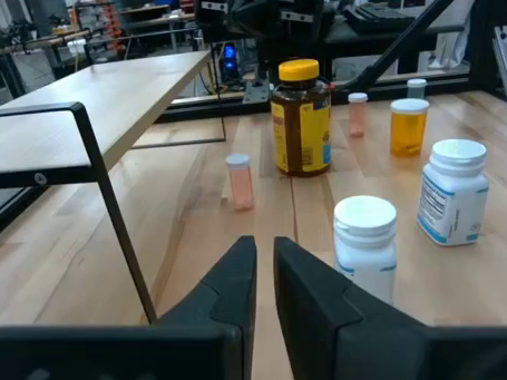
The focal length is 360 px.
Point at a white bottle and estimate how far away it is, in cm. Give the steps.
Position in the image: (455, 183)
Endpoints: (448, 244), (460, 140)
Size in the image = sqrt((460 - 448)**2 + (244 - 140)**2) = 105 px
True size ~ 9.2 cm
Distance = focal length * true size / size in the image = 360 * 9.2 / 105 = 31.5 cm
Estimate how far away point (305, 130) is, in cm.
44.1
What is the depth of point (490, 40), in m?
0.626
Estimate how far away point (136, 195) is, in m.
0.479
